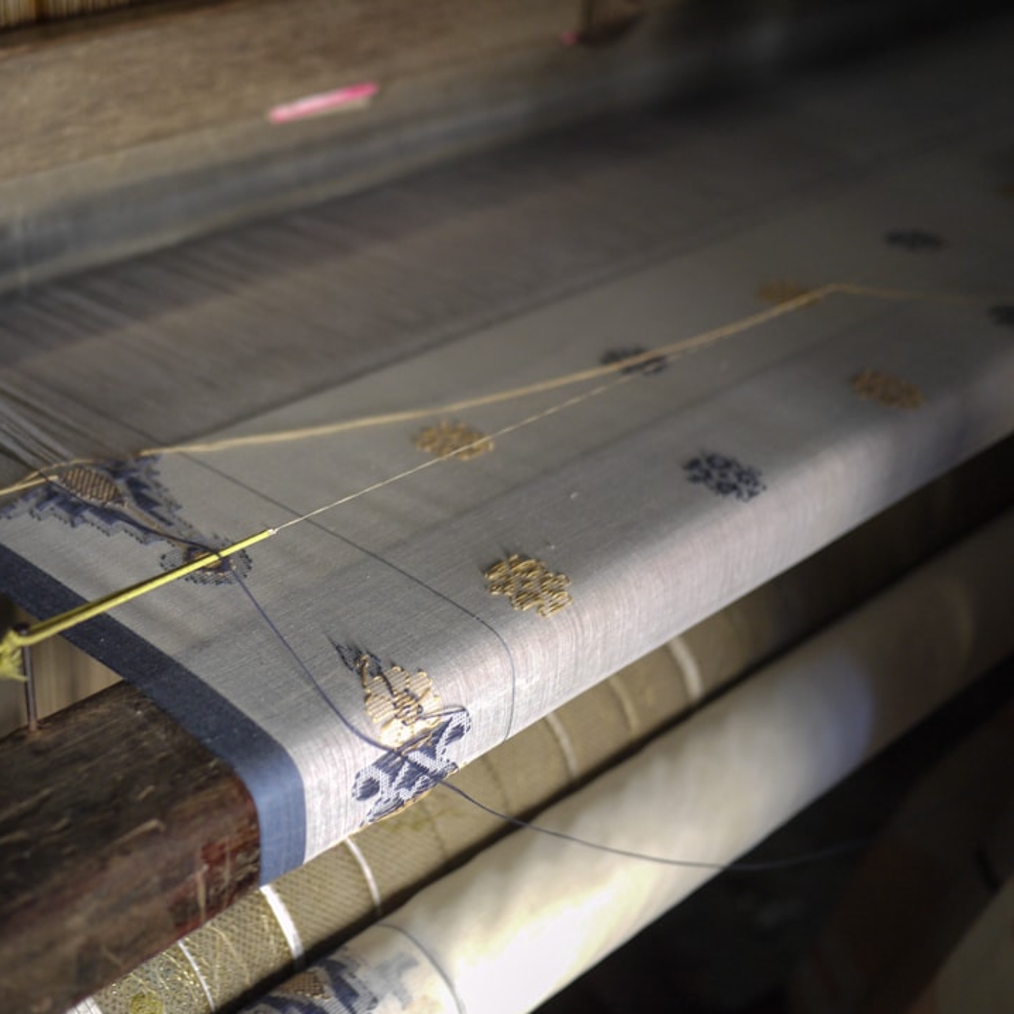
What's your best estimate of how long the pink tape marker @ <324, 103> is? Tell me briefly.
Answer: Somewhere around 0.046 m.
How wide do my fingers need to spread to hold the pink tape marker @ <324, 103>? Tell me briefly.
Answer: I'd say 0.009 m.
What's the z-distance of the yellow thread @ <579, 374> from the camera? Tell me briefly.
Answer: Depth: 0.734 m.
